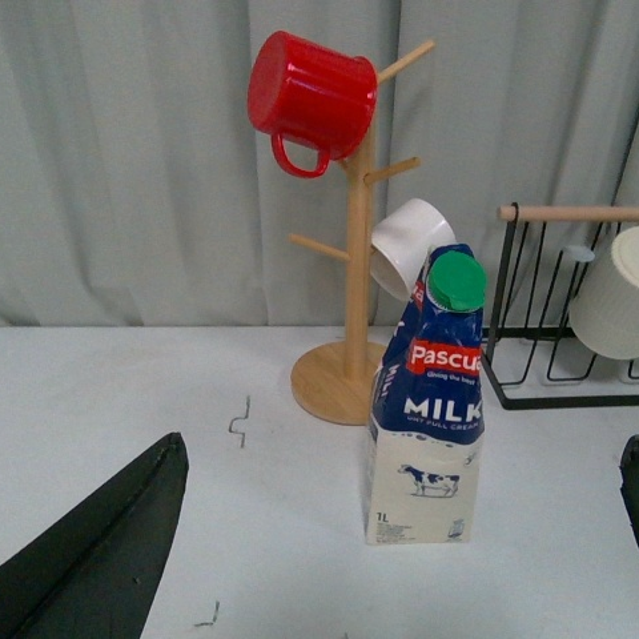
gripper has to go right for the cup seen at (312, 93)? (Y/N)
N

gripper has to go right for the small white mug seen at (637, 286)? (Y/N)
Y

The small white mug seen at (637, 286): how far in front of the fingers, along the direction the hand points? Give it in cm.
about 29.6 centimeters

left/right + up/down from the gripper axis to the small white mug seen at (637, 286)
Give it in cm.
right by 21.9 centimeters, down by 11.0 centimeters

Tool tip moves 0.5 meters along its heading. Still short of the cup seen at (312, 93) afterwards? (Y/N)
N

